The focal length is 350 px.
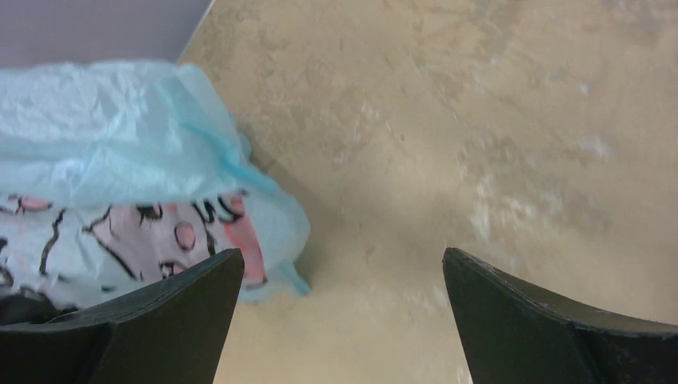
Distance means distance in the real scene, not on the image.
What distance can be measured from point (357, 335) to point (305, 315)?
2.57 inches

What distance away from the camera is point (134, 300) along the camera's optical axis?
8.7 centimetres

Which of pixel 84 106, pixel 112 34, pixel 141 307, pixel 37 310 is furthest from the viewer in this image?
pixel 112 34

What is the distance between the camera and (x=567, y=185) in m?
0.266

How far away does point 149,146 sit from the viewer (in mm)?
178

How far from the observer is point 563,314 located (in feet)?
0.250

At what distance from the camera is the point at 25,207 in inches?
9.26

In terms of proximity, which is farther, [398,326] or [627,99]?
[398,326]

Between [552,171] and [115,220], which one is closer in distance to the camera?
[115,220]

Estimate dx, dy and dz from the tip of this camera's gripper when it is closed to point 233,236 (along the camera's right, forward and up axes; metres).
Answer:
(-0.070, 0.077, 0.001)

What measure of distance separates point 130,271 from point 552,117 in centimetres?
33.4

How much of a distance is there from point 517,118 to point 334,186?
188mm

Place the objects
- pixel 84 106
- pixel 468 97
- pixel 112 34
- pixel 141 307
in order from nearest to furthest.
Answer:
1. pixel 141 307
2. pixel 84 106
3. pixel 468 97
4. pixel 112 34

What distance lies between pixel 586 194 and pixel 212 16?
0.565 m

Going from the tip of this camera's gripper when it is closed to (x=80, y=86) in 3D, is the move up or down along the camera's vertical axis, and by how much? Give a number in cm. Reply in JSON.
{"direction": "up", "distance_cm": 8.4}

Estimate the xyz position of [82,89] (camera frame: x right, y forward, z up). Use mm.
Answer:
(-139, 181, 57)

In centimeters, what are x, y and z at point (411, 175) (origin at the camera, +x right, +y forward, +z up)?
(6.3, 33.4, 2.0)

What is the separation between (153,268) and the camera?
0.233 metres

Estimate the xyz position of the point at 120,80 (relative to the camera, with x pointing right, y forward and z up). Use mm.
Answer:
(-118, 180, 61)

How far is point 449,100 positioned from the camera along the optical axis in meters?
0.325

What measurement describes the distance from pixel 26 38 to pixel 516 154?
0.663 m

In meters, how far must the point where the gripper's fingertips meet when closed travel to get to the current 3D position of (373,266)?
0.200

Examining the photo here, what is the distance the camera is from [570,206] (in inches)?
10.34

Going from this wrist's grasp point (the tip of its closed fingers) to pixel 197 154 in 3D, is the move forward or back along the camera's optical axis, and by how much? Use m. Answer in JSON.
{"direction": "forward", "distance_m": 0.036}

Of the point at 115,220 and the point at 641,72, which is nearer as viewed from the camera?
the point at 115,220

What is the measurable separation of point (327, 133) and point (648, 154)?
0.927 feet

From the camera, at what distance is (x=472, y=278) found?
11.3cm
